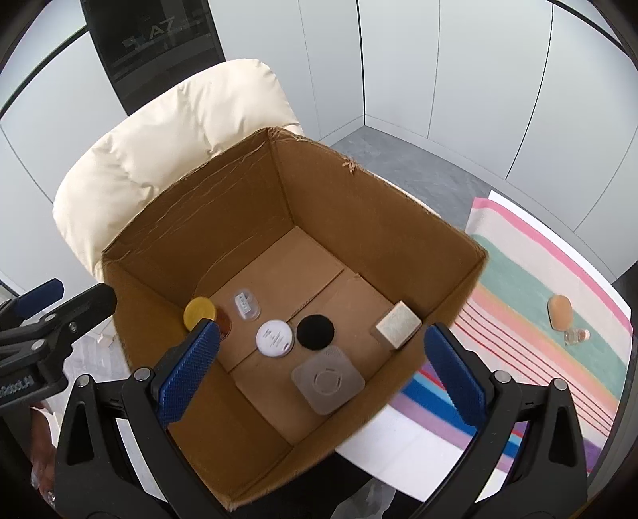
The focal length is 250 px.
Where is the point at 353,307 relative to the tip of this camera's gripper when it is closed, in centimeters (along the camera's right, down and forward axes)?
(4.9, 4.8, 23.9)

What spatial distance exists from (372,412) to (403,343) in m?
0.188

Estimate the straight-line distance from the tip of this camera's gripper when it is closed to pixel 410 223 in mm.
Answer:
134

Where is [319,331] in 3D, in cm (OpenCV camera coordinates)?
(-0.1, 11.4, 34.6)

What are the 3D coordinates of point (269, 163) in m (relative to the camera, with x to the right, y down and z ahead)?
(-0.073, -0.127, 0.330)

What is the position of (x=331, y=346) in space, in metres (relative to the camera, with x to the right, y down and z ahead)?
(0.016, 0.128, 0.318)

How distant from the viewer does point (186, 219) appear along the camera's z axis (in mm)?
291

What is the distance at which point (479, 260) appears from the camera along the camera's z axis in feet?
0.552

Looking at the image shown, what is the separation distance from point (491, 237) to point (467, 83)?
2.829ft

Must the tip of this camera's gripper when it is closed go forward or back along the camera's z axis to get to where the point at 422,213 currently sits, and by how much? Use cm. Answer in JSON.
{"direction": "forward", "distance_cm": 6.4}

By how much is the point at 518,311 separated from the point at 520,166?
3.065 ft

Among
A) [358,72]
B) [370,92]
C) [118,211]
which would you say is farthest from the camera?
[370,92]

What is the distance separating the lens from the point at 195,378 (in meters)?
0.081

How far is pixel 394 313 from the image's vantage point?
0.308 metres

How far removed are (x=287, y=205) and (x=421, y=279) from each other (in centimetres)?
25.6

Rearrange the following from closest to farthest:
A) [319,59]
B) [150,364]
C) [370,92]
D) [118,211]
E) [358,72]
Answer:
1. [150,364]
2. [118,211]
3. [319,59]
4. [358,72]
5. [370,92]

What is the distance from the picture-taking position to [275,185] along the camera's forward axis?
367 millimetres

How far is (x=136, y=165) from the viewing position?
1.072 feet

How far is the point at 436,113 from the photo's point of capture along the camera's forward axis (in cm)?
97.2

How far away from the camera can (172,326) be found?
28.3cm

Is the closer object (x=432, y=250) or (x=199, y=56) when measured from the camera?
(x=432, y=250)

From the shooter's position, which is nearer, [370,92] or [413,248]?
[413,248]

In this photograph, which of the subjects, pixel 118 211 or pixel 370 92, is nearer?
pixel 118 211

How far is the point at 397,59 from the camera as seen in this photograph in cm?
87.9

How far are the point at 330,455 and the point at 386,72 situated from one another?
56.85 inches

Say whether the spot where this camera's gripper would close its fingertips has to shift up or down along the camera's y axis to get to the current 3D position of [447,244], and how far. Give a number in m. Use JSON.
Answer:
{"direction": "up", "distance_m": 0.044}

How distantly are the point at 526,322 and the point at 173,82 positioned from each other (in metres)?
1.053
